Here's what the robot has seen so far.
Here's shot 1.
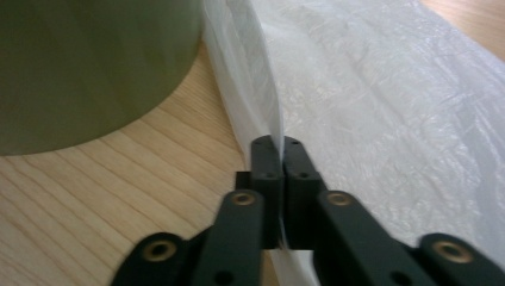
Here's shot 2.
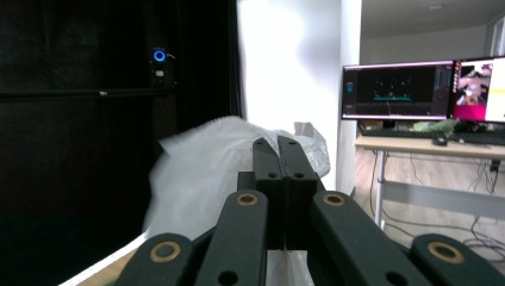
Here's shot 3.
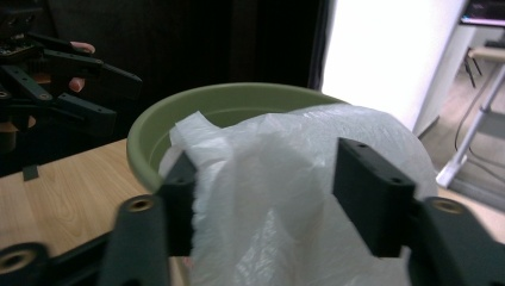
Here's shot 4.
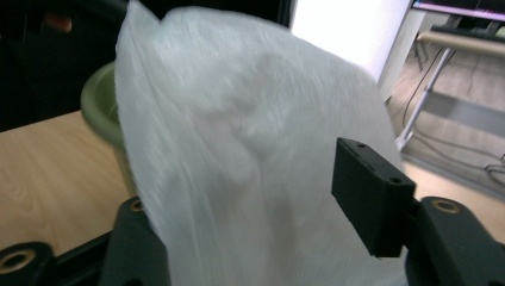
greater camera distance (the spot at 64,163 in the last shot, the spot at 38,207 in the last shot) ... spot at 64,163 in the last shot
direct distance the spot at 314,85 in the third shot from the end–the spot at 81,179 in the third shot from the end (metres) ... 1.42
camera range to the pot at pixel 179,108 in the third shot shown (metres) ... 0.27
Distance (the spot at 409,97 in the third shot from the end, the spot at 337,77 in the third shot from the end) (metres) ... 0.45
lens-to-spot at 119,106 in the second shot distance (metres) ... 1.36
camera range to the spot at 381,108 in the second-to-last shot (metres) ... 1.71
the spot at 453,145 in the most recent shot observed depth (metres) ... 1.81
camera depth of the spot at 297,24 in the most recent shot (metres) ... 1.76
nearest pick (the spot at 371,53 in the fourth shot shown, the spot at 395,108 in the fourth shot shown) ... spot at 371,53 in the fourth shot shown
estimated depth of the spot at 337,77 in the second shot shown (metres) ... 1.63
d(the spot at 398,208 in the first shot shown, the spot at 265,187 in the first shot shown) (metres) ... 0.06
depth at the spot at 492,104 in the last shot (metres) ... 2.51
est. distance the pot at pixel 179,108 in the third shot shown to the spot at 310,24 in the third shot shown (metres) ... 1.37
